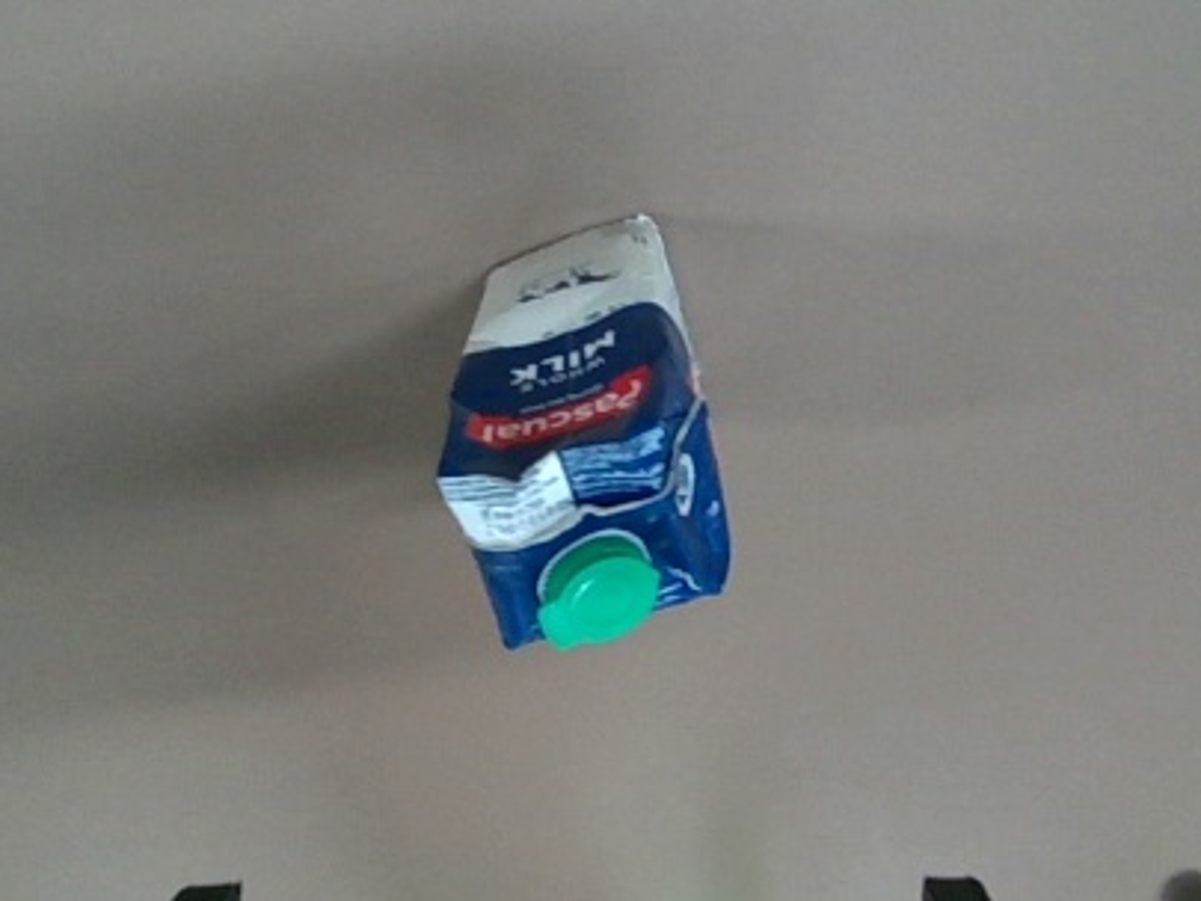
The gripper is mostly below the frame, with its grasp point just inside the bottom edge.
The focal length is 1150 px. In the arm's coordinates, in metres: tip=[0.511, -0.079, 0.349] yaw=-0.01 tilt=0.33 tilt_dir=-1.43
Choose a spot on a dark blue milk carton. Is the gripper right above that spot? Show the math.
Dark blue milk carton: at (582, 493)
Going straight down, the gripper lands at: (580, 458)
Gap right in the picture ≈ 0.000 m
Gap up in the picture ≈ -0.010 m
Picture right, in the arm's axes = (cos(yaw), sin(yaw)) = (cos(-0.01), sin(-0.01)) = (1.000, -0.010)
Picture up, in the arm's axes = (-sin(yaw), cos(yaw)) = (0.010, 1.000)
Move = gap right × picture right + gap up × picture up = 0.000 × (1.000, -0.010) + (-0.010) × (0.010, 1.000) = (0.000, -0.010) m
New position = tip + move = (0.511, -0.079) + (0.000, -0.010) = (0.511, -0.089) m
Length of the move = √(0.000² + (-0.010)²) = 0.010 m
Lined up (within 0.02 m)? 0.010 < 0.02, so yes
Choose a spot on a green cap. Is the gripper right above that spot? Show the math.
Green cap: at (603, 582)
Going straight down, the gripper lands at: (580, 458)
Gap right in the picture ≈ 0.004 m
Gap up in the picture ≈ -0.035 m
Picture right, in the arm's axes = (cos(yaw), sin(yaw)) = (cos(-0.01), sin(-0.01)) = (1.000, -0.010)
Picture up, in the arm's axes = (-sin(yaw), cos(yaw)) = (0.010, 1.000)
Move = gap right × picture right + gap up × picture up = 0.004 × (1.000, -0.010) + (-0.035) × (0.010, 1.000) = (0.004, -0.035) m
New position = tip + move = (0.511, -0.079) + (0.004, -0.035) = (0.515, -0.114) m
Length of the move = √(0.004² + (-0.035)²) = 0.035 m
Lined up (within 0.02 m)? 0.035 ≥ 0.02, so no
